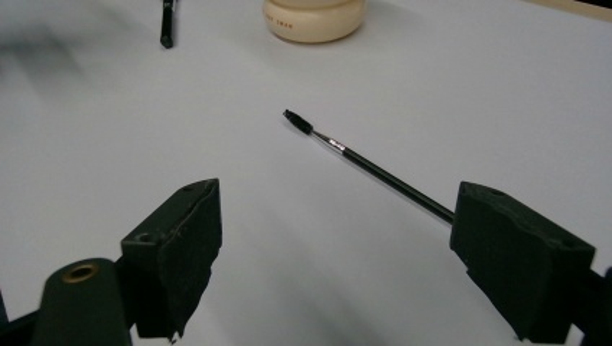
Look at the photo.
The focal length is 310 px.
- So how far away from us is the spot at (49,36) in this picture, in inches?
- Around 14.0 inches.
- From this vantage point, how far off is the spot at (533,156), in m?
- I'd estimate 0.194 metres.
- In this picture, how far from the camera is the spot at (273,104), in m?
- Its depth is about 0.247 metres.
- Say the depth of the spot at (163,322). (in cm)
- Roughly 6.3 centimetres.
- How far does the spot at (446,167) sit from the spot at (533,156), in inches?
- Straight line: 2.2 inches.
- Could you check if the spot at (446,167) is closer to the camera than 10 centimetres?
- no
